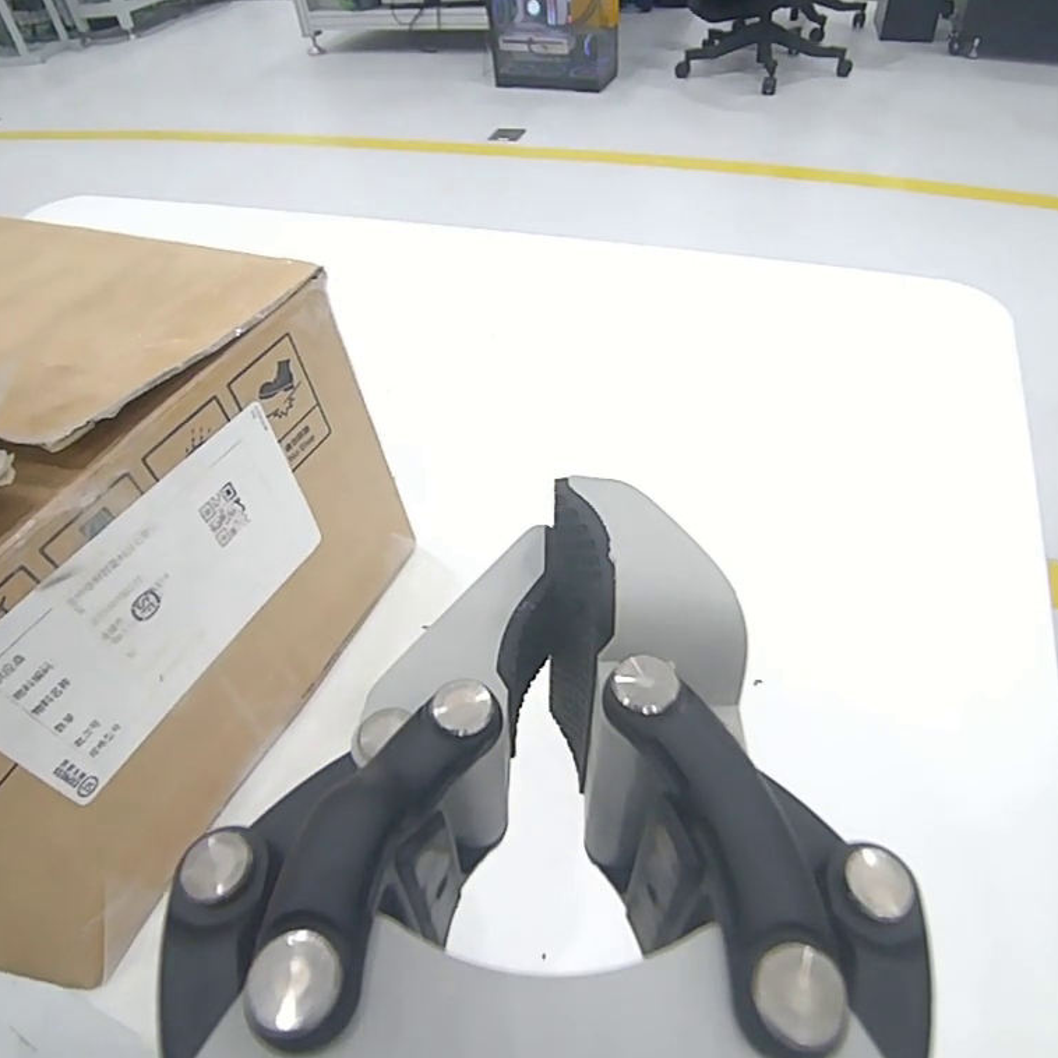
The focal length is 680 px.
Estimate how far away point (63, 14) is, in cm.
384.0
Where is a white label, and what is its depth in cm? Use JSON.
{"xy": [69, 681], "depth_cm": 20.4}
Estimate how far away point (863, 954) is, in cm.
6.4
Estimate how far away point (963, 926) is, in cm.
23.7
